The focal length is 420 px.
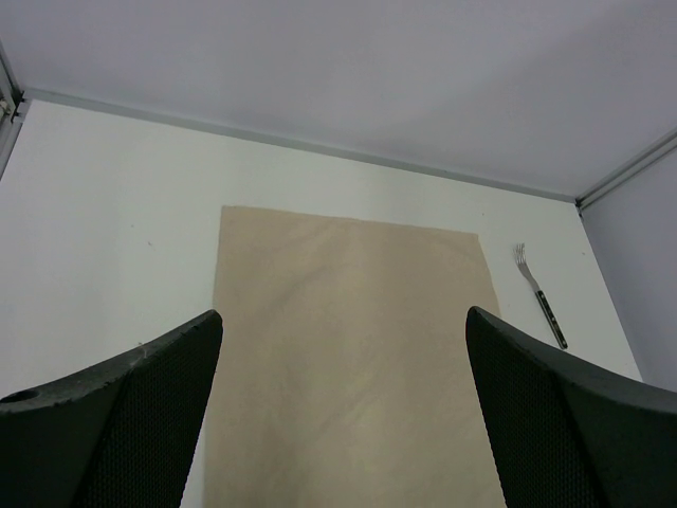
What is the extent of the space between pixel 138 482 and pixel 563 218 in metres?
1.035

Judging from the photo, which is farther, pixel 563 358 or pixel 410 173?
pixel 410 173

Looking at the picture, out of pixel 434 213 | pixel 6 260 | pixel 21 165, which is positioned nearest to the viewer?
pixel 6 260

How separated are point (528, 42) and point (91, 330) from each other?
0.742 m

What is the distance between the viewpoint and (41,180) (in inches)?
22.50

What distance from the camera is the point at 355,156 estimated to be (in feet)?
2.651

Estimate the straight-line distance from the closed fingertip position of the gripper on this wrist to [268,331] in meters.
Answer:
0.459

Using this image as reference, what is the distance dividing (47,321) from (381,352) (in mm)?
443

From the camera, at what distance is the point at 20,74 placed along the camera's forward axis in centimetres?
60.5

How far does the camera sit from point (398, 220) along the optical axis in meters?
0.770

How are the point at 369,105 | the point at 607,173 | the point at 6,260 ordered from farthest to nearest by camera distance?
1. the point at 607,173
2. the point at 369,105
3. the point at 6,260

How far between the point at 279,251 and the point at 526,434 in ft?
1.887

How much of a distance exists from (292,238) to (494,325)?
56.9cm

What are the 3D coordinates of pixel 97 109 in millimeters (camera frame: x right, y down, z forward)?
(-394, -235, 655)

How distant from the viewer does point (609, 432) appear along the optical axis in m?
0.066

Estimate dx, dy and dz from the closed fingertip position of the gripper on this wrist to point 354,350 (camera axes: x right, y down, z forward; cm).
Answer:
(1.7, 12.2, 47.1)

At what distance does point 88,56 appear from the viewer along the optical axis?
0.590 meters

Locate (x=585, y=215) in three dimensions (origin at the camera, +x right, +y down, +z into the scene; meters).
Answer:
(0.605, -0.105, 1.033)

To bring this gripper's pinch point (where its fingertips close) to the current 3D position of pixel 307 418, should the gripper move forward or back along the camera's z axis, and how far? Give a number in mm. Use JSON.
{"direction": "forward", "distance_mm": 402}

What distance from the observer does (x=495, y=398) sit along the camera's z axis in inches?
4.62

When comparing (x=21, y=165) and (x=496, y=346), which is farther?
(x=21, y=165)

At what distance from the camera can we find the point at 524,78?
695 millimetres

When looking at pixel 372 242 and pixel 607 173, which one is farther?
pixel 607 173

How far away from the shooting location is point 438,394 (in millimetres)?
635

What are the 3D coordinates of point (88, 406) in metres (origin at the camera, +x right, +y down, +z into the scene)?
(-0.045, 0.026, 0.072)

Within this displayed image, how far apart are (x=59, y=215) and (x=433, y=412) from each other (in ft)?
1.963

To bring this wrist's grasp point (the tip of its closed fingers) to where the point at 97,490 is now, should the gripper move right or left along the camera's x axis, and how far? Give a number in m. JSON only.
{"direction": "left", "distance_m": 0.044}
